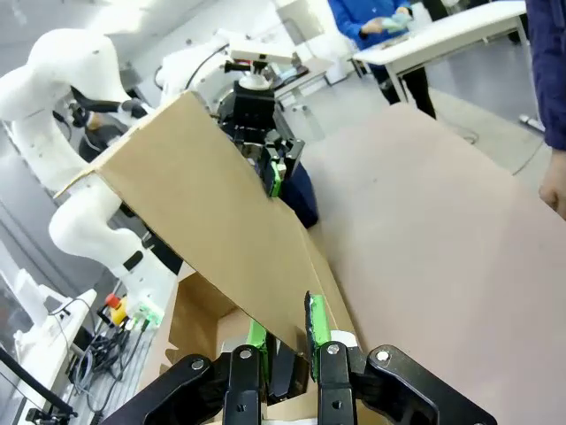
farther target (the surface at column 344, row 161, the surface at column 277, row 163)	The surface at column 344, row 161
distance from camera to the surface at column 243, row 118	398 mm
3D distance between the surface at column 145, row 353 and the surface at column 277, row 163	630 mm
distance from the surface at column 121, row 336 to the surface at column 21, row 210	2853 mm
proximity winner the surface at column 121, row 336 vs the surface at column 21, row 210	The surface at column 121, row 336
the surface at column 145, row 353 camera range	711 mm
